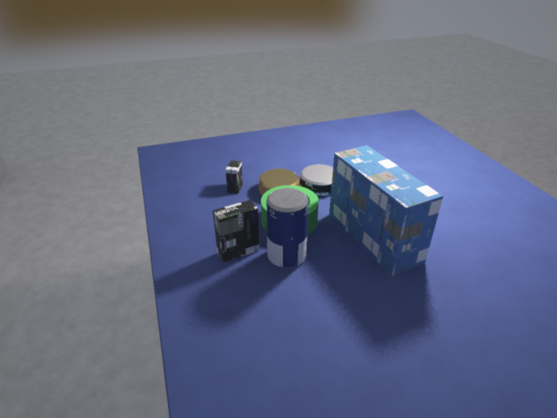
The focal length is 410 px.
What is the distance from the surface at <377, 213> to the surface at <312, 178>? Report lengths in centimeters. 22.8 cm.
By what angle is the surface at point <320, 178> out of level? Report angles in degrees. 2 deg.
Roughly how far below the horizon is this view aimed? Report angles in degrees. 35 deg.
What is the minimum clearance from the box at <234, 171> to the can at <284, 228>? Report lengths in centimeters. 18.9 cm.
